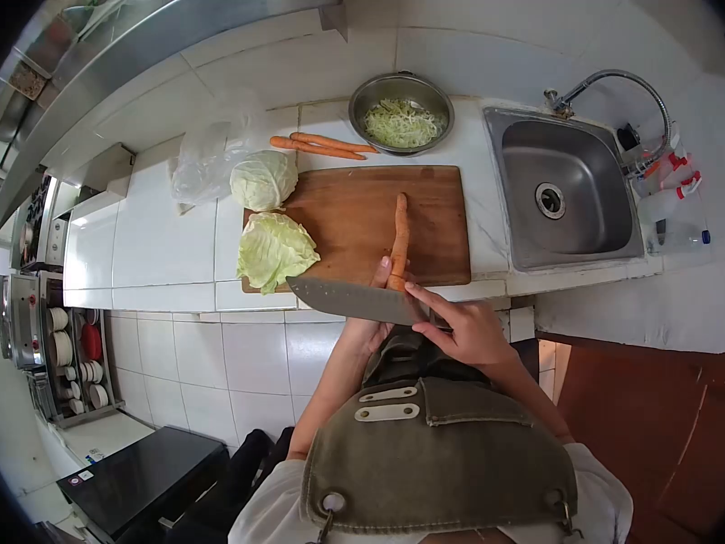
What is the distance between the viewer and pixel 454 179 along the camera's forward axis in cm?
47.7

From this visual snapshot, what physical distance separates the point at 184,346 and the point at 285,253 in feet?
4.723

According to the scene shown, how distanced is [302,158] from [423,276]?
13.02 inches

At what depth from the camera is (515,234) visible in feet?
1.568

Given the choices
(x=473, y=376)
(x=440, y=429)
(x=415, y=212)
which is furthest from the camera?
(x=415, y=212)

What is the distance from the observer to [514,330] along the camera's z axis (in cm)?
133.7

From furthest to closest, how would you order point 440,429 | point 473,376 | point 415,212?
point 415,212 > point 473,376 > point 440,429

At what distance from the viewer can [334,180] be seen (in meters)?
0.485

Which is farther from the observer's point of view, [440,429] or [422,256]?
[422,256]

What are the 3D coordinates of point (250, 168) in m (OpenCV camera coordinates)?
(-0.183, -0.165, 0.401)

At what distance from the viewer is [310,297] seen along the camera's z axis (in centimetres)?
29.5

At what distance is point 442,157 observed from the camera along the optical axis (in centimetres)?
50.5

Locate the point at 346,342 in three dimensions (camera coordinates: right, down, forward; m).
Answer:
(-0.022, 0.091, 0.350)

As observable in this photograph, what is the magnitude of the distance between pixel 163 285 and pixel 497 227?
745 millimetres

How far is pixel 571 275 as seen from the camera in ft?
1.531

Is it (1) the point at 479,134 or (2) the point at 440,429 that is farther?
(1) the point at 479,134

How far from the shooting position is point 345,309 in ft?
1.010

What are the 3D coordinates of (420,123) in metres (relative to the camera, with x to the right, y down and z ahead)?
(0.112, -0.294, 0.483)

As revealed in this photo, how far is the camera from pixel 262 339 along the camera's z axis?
4.636 ft

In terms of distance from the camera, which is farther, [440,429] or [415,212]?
[415,212]

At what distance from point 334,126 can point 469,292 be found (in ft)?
1.414

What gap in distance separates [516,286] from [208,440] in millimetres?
1889

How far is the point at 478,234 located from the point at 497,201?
0.086 metres
